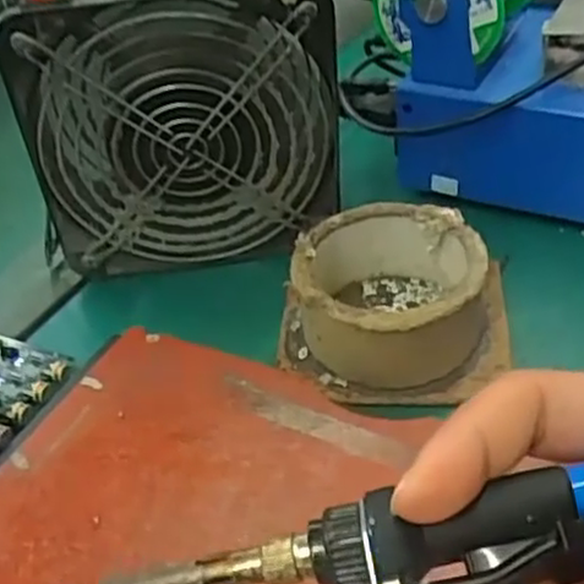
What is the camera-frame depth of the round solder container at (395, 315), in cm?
38.6
